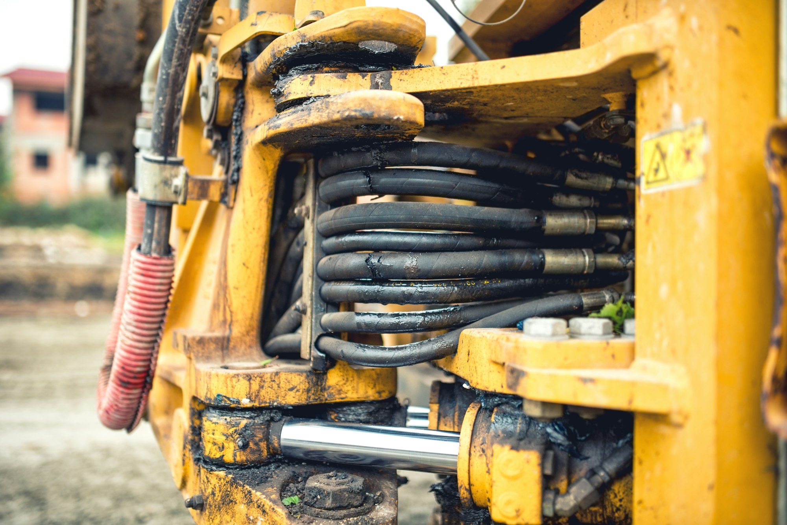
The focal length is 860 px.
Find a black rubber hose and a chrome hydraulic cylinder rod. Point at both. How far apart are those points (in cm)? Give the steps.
Black rubber hose: pixel (456, 288), depth ≈ 72.1 cm
Chrome hydraulic cylinder rod: pixel (370, 445), depth ≈ 74.7 cm
Difference across the image ≈ 15.5 cm
Depth difference = 74.7 − 72.1 = 2.6 cm
Distance = √(difference across the image² + depth difference²) = √(15.5² + 2.6²) = 15.7 cm
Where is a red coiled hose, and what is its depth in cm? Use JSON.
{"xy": [135, 329], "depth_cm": 88.0}
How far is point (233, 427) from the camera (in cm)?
77.6
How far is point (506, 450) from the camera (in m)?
0.66
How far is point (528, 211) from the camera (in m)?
0.74
